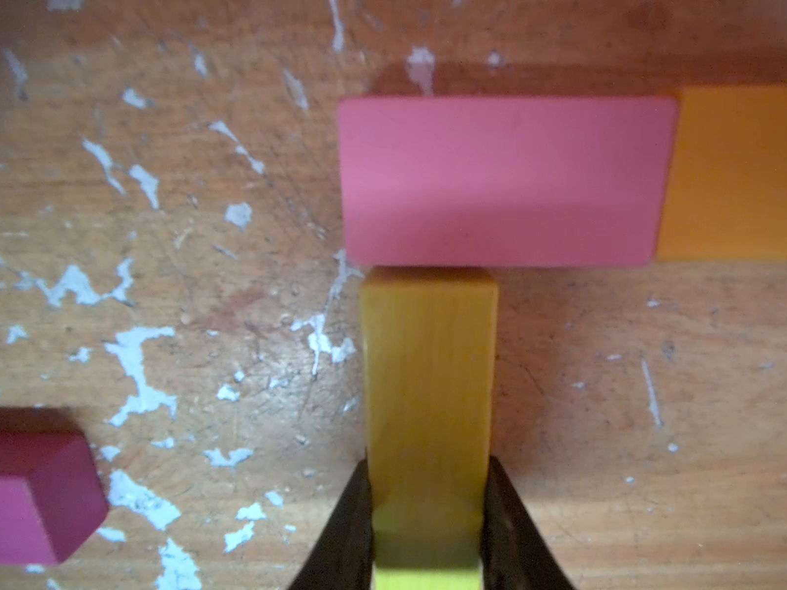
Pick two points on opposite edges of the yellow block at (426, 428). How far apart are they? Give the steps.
Physical span ≈ 2.8 cm
Edges: (368, 428), (489, 428)
Apparent span = 489 − 368 = 121 px
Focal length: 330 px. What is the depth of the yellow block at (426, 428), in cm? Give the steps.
Depth = focal length × physical span ÷ apparent span = 330 × 2.8 ÷ 121 = 7.6 cm
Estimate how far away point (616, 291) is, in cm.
8.6
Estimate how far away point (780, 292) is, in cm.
8.6
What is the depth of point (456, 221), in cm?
6.3
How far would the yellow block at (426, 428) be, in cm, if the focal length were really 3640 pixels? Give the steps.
Depth = focal length × physical span ÷ apparent span = 3640 × 2.8 ÷ 121 = 84.2 cm
